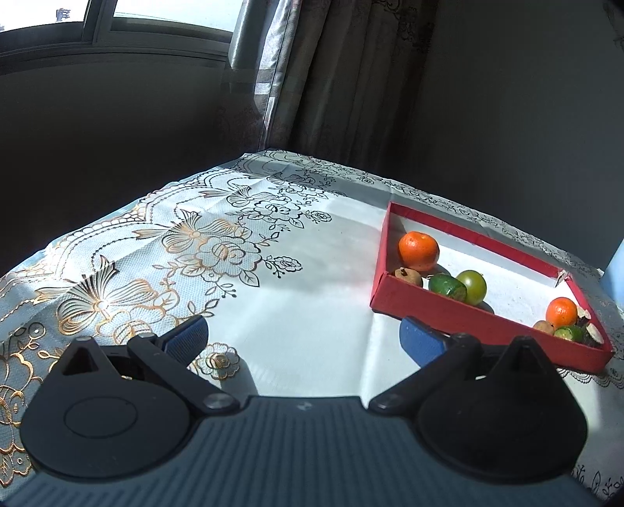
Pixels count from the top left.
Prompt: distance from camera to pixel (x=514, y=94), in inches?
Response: Maybe 36.7in.

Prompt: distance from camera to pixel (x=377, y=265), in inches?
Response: Maybe 9.8in.

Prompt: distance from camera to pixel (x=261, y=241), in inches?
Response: Maybe 11.0in.

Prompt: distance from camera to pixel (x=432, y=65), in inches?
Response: Maybe 42.1in.

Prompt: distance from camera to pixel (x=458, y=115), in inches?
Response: Maybe 43.3in.

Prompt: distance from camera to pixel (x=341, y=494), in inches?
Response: Maybe 1.4in.

